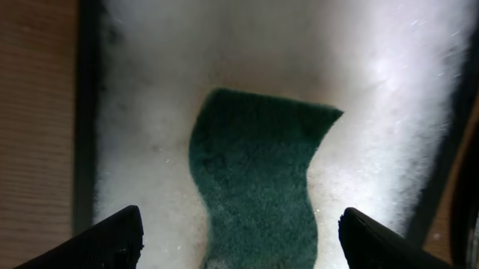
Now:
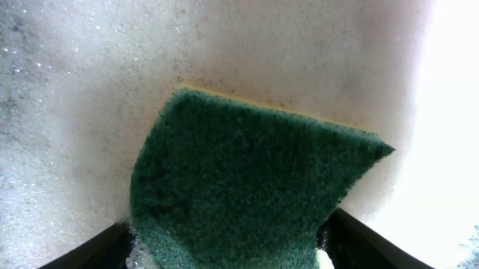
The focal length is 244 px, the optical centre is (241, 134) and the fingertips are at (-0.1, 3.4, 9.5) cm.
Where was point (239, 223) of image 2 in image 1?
[256, 165]
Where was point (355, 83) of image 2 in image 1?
[317, 77]
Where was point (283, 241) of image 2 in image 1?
[284, 178]
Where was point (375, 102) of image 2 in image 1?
[331, 87]
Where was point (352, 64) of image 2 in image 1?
[313, 66]
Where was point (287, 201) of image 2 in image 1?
[283, 150]
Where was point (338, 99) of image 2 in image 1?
[307, 87]
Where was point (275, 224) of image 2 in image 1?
[278, 165]
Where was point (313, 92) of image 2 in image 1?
[292, 84]
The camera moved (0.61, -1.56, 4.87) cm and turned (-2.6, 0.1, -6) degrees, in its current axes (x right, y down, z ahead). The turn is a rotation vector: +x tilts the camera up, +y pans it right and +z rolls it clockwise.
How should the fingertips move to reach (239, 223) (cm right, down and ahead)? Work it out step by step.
Same point in image 1: (256, 165)
Lens distortion: small
Without the rotation = (256, 165) rotated by (2.6, -0.1, 6) degrees = (253, 155)
Disparity in y = 155 - 223 = -68 px
Pixels from centre = 155 - 134 = 21 px
Depth = (focal length * move down - pixels from centre * move ahead) / disparity = (244 * (-1.56) - 21 * 4.87) / (-68) = (-380.64 - 102.27) / (-68) = -482.91 / (-68) = 7.1 cm
Right of the camera = (x - centre x) * depth / focal length = (239 - 241) * 7.1 / 244 = -0.1 cm
Down from the camera = (y - centre y) * depth / focal length = (223 - 134) * 7.1 / 244 = 2.6 cm
From the fingertips = (right, down, depth) - fingertips = (-0.1, 2.6, 7.1) - (-0.1, 3.4, 9.5) = (0.0, -0.8, -2.4) cm
Between the fingers? maybe
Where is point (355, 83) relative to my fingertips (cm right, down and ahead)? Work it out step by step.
Same point in image 1: (317, 77)
Lens distortion: small
Without the rotation = (317, 77) rotated by (2.6, -0.1, 6) degrees = (324, 74)
Disparity in x = 324 - 355 = -31 px
Pixels from centre = 324 - 241 = 83 px
Depth = (focal length * move right - pixels from centre * move ahead) / disparity = (244 * 0.61 - 83 * 4.87) / (-31) = (148.84 - 404.21) / (-31) = -255.37 / (-31) = 8.2 cm
Right of the camera = (x - centre x) * depth / focal length = (355 - 241) * 8.2 / 244 = 3.8 cm
Down from the camera = (y - centre y) * depth / focal length = (83 - 134) * 8.2 / 244 = -1.7 cm
From the fingertips = (right, down, depth) - fingertips = (3.8, -1.7, 8.2) - (-0.1, 3.4, 9.5) = (3.9, -5.1, -1.3) cm
Between the fingers? no
